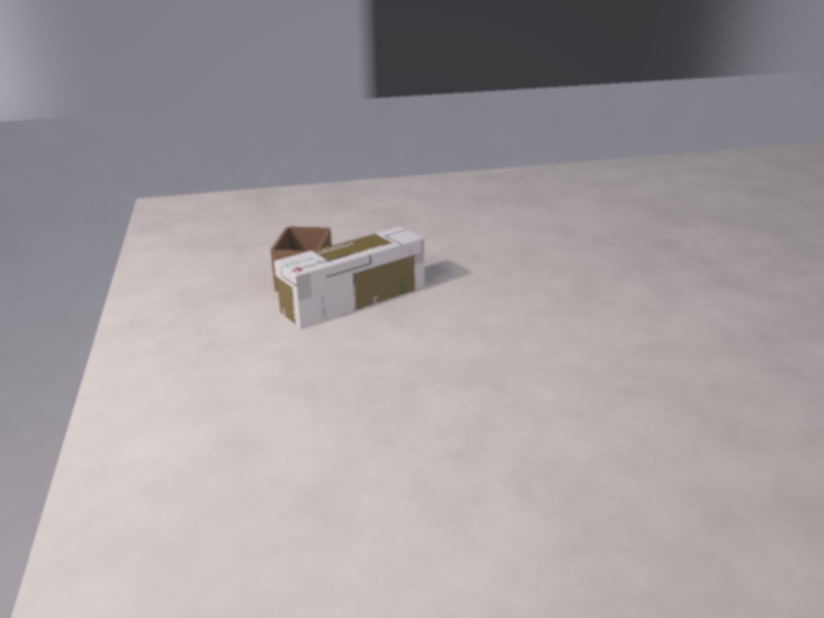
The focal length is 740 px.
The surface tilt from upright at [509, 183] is 90°.
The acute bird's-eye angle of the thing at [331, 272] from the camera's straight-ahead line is 54°.
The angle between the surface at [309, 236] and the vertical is 0°.
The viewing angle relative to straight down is 62°.
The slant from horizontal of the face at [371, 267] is 90°.
